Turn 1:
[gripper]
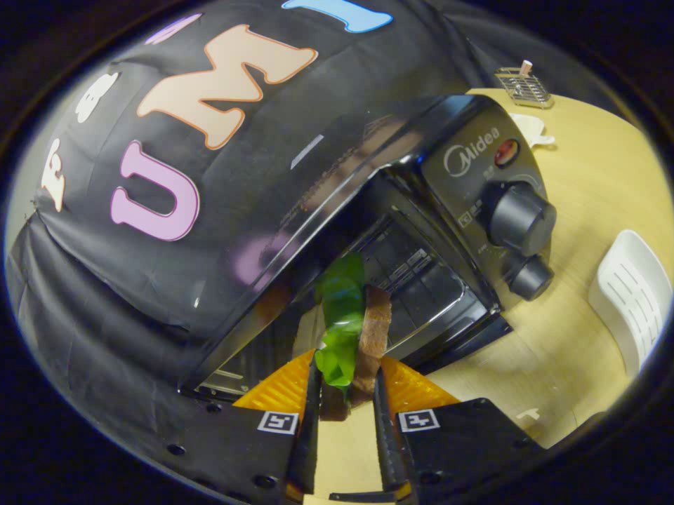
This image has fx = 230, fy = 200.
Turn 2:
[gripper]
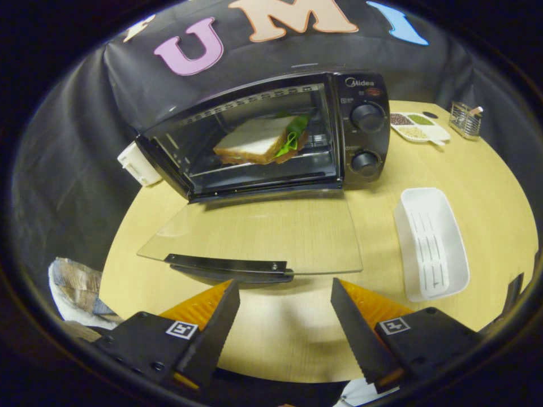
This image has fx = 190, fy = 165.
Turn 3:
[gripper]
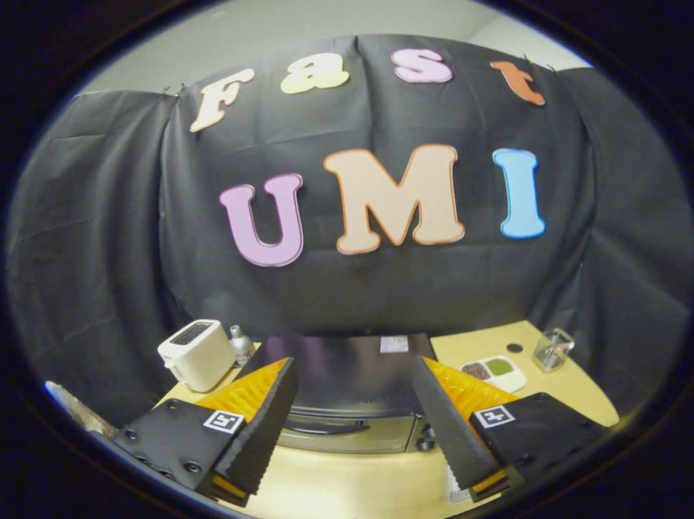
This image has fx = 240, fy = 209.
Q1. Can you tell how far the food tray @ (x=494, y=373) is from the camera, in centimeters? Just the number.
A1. 43.6

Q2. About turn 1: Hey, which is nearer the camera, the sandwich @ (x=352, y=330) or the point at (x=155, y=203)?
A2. sandwich @ (x=352, y=330)

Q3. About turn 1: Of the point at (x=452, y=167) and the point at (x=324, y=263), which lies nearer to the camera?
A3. point at (x=452, y=167)

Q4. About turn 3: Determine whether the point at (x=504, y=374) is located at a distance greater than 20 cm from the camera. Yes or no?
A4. Yes.

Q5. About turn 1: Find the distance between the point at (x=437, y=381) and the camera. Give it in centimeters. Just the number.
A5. 18.0

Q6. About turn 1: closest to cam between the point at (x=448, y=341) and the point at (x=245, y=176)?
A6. point at (x=448, y=341)

